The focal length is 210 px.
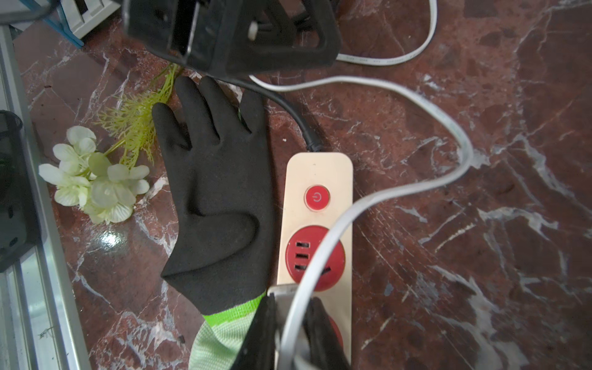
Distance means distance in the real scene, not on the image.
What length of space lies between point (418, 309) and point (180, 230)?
184mm

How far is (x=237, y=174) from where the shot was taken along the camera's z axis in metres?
0.174

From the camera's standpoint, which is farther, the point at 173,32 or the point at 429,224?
the point at 429,224

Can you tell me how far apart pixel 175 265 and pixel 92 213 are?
0.321ft

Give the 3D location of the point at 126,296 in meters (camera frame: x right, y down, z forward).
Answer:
(-0.143, 0.091, 0.183)

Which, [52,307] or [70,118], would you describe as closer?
[52,307]

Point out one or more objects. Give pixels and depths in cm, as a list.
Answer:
- black glove (217, 192): 17.8 cm
- white plug (279, 290): 9.3 cm
- cream power strip (315, 173): 14.3 cm

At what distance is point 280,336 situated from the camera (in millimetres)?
70

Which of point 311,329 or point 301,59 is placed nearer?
point 311,329

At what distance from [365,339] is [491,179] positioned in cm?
13.5

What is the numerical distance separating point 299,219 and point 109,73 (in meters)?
0.305

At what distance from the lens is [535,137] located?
0.477 ft

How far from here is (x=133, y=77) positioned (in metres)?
0.250

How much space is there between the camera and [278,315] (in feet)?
0.258

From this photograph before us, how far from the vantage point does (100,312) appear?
0.607 ft

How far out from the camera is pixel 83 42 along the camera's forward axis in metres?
0.289

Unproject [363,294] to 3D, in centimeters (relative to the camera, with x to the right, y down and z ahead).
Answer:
(5.2, 7.1, 14.5)

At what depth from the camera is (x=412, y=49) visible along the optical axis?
0.595 feet
